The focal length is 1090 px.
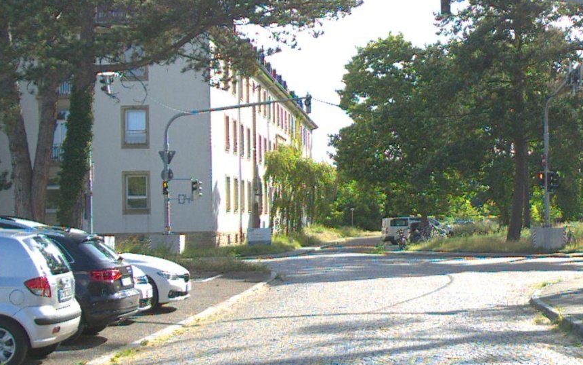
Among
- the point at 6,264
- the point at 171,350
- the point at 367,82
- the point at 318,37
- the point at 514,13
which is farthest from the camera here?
the point at 367,82

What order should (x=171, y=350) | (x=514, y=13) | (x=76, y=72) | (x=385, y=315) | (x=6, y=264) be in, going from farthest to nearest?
(x=514, y=13)
(x=76, y=72)
(x=385, y=315)
(x=171, y=350)
(x=6, y=264)

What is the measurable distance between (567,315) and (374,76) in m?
56.1

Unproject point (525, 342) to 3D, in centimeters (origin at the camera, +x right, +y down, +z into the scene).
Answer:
(293, 191, 1343)

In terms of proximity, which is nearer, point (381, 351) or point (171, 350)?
point (381, 351)

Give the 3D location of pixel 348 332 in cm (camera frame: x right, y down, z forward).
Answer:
(78, 198, 1511)

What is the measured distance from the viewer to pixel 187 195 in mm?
61690

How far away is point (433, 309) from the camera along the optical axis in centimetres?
1897

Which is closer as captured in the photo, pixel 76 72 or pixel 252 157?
pixel 76 72

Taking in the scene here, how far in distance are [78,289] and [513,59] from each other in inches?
1658

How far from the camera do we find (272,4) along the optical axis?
33028 millimetres

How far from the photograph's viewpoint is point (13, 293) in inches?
477

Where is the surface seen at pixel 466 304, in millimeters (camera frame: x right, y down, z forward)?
(3254, 2151, 20086)

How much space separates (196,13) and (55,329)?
18994 mm

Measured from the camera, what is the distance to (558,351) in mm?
12811

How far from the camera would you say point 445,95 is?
182 ft

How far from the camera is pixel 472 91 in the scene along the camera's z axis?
53105 millimetres

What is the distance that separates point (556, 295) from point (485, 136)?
35.4 metres

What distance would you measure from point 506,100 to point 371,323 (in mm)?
42989

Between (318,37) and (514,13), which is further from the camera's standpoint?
(514,13)

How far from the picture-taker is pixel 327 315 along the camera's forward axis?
1802cm

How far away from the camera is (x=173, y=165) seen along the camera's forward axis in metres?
61.7

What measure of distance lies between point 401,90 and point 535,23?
67.1 feet
